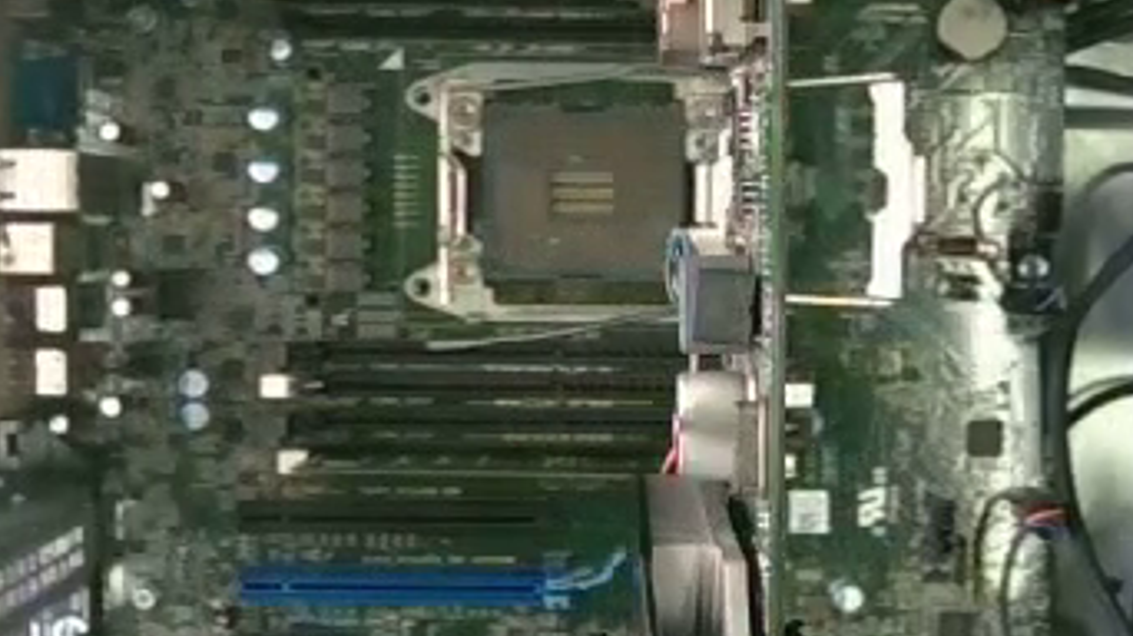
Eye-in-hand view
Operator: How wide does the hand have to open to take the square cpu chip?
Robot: 2.4 inches
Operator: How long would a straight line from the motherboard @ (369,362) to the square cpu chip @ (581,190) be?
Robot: 3.1 inches
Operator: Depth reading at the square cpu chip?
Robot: 15.1 inches
